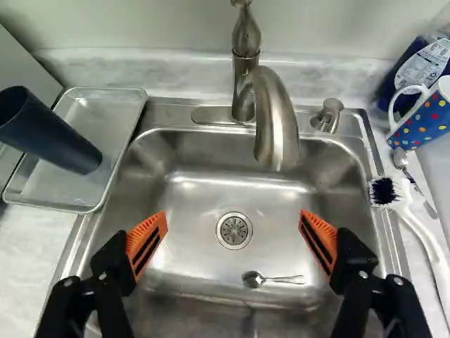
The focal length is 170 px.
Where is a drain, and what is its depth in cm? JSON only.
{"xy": [235, 229], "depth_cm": 53.1}
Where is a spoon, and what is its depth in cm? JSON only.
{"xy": [254, 279], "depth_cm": 46.7}
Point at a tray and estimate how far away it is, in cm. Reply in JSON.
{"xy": [105, 115], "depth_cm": 43.8}
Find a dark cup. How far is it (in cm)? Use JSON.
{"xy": [53, 134], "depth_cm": 27.4}
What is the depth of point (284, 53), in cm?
37.5
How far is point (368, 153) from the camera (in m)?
0.378
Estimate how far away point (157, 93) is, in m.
0.459
